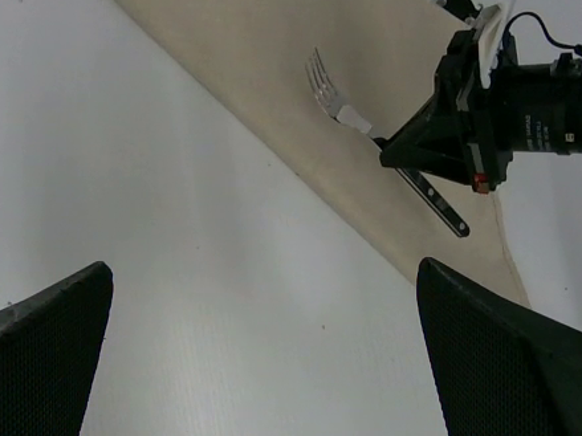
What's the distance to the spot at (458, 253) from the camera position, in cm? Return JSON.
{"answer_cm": 54.9}
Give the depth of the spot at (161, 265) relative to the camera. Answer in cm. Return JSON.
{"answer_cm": 39.9}
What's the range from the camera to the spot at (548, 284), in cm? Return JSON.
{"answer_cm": 61.1}
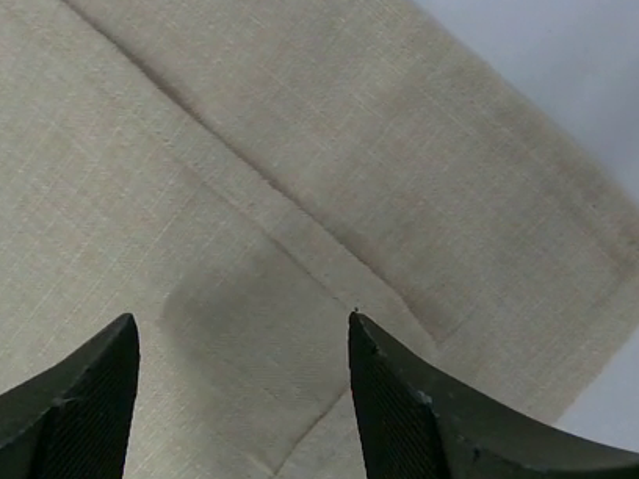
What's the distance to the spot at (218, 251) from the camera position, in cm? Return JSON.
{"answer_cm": 16.1}
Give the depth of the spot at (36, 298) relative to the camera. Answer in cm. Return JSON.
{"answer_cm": 16.2}
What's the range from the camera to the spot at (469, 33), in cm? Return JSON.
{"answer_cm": 15.4}
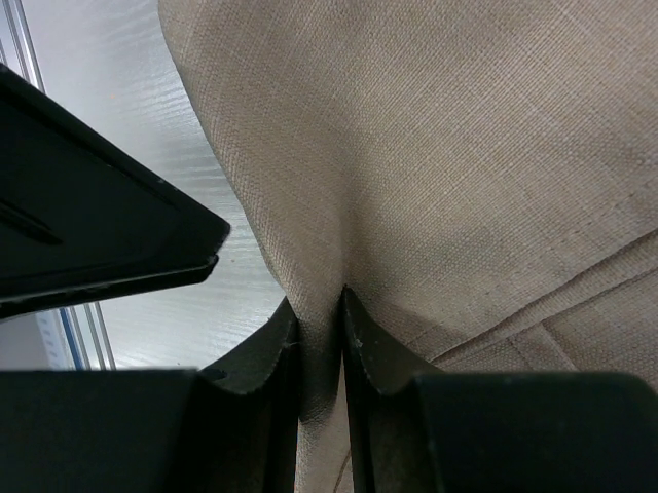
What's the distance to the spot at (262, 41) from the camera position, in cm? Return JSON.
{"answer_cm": 11.4}
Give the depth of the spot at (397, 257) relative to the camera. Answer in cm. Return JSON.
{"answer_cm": 12.8}
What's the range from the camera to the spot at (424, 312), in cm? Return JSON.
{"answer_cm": 12.8}
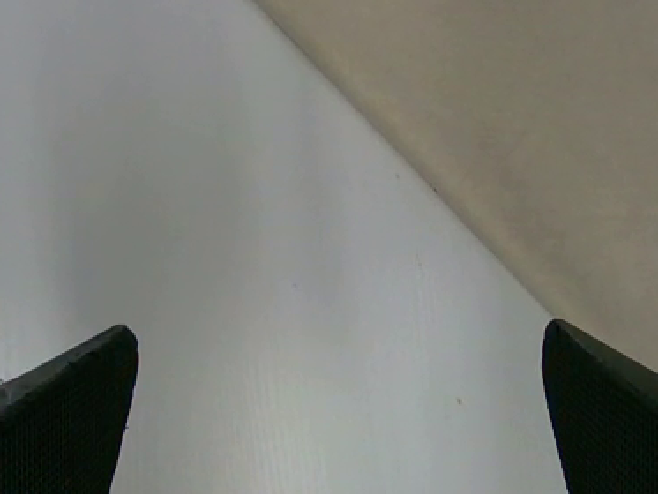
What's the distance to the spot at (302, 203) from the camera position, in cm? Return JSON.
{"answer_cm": 41.5}
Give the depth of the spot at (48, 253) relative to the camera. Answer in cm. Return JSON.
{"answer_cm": 36.0}
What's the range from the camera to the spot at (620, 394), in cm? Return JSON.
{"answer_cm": 10.5}
